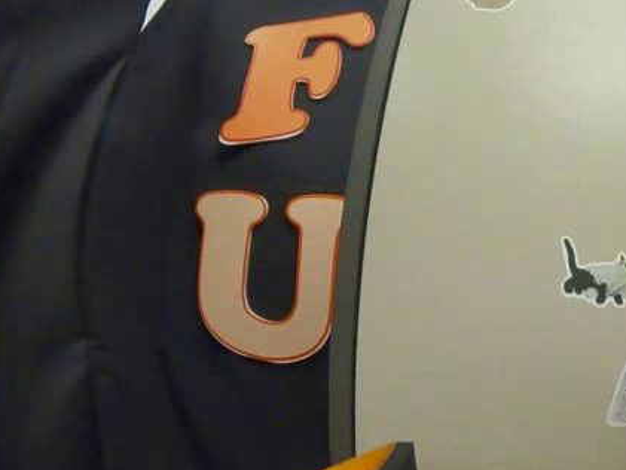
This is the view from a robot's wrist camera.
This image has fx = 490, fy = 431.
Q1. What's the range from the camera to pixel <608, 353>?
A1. 23.8 cm from the camera.

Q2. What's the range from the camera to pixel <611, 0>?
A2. 28.7 cm from the camera.

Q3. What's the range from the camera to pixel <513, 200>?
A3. 28.4 cm from the camera.

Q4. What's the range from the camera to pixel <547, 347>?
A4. 25.5 cm from the camera.

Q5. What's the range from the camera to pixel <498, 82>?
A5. 30.8 cm from the camera.

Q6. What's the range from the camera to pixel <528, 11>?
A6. 31.3 cm from the camera.

